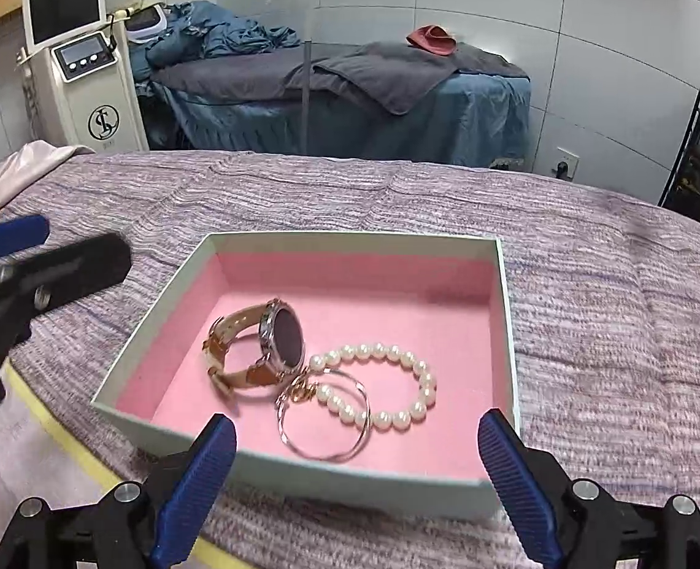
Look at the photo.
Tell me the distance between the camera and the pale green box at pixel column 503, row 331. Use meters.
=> 0.167 m
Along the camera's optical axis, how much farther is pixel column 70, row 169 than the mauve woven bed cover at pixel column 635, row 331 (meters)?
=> 0.323 m
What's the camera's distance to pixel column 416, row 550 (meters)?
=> 0.130 m
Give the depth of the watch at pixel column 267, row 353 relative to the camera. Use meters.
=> 0.190 m
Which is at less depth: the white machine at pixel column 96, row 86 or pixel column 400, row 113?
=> pixel column 400, row 113
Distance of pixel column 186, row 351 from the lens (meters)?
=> 0.230 m
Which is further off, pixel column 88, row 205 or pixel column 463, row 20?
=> pixel column 463, row 20
